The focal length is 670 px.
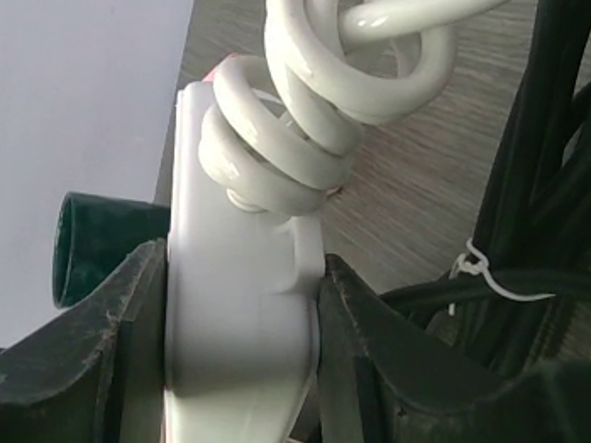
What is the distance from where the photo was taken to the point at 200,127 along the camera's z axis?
146 mm

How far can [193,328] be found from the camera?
121 mm

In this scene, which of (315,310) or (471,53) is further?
(471,53)

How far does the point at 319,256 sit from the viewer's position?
0.130 metres

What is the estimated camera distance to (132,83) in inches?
24.19

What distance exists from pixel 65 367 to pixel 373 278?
0.208 metres

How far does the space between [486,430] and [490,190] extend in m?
0.146

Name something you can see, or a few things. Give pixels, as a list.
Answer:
- white rubbery cable (341,53)

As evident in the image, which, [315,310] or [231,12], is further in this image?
[231,12]

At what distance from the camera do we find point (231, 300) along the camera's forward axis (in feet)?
0.408

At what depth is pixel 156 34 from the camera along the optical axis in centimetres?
60.6

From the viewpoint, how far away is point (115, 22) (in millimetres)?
587

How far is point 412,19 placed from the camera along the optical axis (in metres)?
0.109

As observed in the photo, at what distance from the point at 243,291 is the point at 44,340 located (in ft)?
0.142

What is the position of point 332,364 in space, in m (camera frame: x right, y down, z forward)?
(0.006, 0.024, 0.115)

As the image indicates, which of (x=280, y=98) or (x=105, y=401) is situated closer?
(x=105, y=401)

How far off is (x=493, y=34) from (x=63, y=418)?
0.206 meters

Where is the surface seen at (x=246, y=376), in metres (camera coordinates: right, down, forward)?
(-0.009, 0.028, 0.122)
